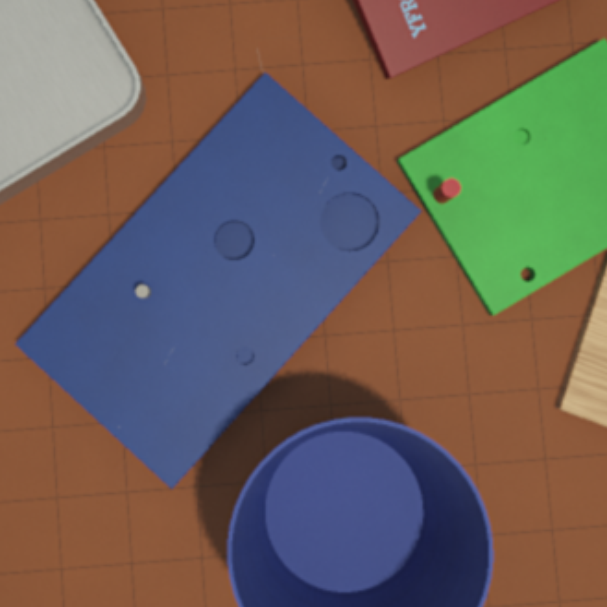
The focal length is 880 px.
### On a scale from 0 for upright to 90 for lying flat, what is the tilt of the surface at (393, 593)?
12 deg

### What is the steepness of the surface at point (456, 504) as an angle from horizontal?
80 deg

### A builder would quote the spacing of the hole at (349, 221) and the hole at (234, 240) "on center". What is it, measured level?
2.6 in

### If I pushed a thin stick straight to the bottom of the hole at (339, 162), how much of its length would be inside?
0.3 in

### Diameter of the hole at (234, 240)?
0.9 in

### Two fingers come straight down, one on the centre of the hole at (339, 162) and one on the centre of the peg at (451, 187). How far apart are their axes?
2.4 in

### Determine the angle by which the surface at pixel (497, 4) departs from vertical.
76 deg

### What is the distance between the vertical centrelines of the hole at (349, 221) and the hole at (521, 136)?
4.3 in

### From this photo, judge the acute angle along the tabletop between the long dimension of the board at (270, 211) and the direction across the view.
48 deg

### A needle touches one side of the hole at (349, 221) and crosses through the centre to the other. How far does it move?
1.3 in

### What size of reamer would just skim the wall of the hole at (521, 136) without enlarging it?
0.4 in

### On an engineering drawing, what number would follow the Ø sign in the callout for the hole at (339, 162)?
0.4 in

